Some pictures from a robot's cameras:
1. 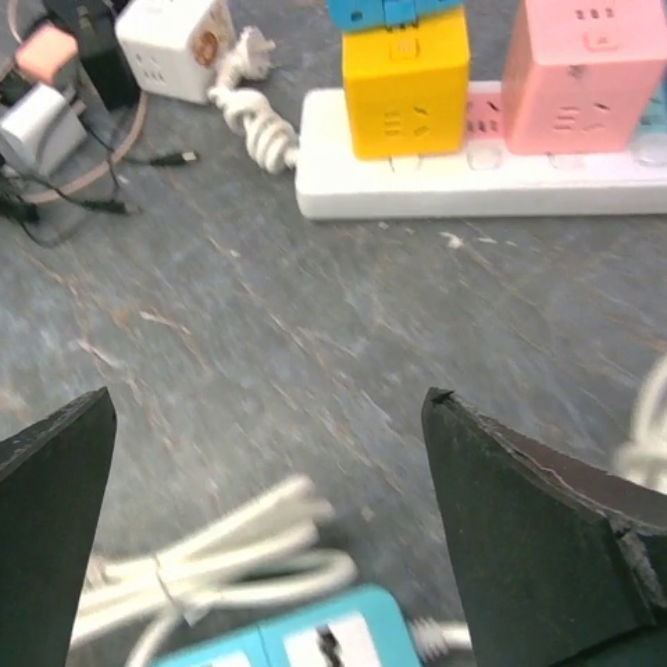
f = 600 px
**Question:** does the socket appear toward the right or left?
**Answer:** right

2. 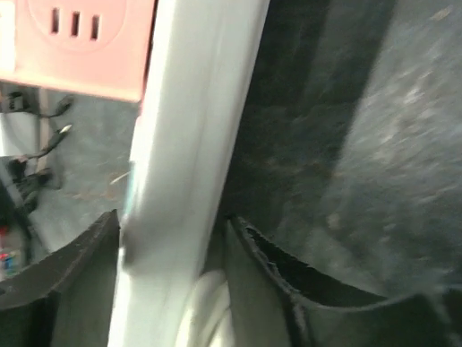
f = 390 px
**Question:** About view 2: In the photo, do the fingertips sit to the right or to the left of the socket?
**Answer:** right

